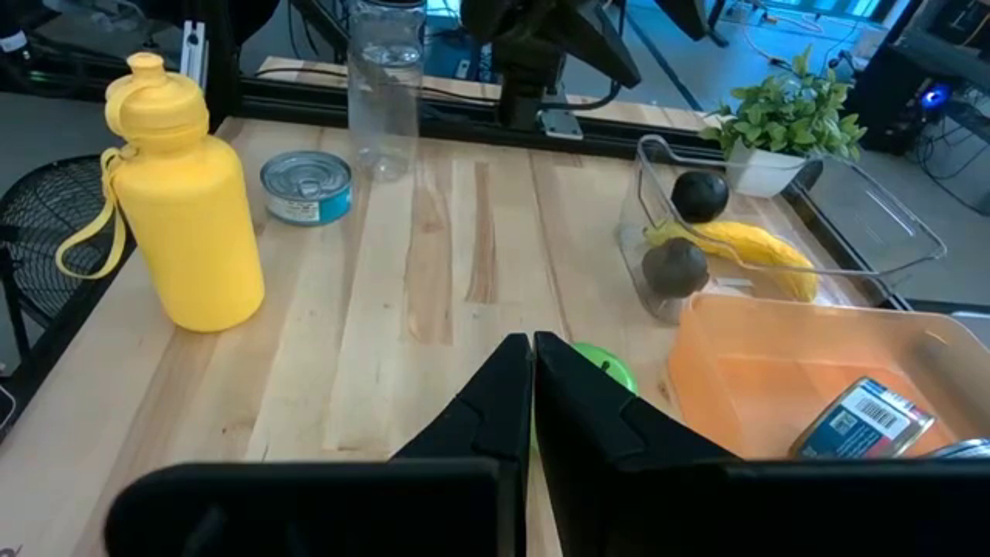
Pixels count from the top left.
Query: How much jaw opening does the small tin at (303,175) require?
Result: 7.7cm.
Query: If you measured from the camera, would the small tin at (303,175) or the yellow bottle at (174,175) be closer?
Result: The yellow bottle.
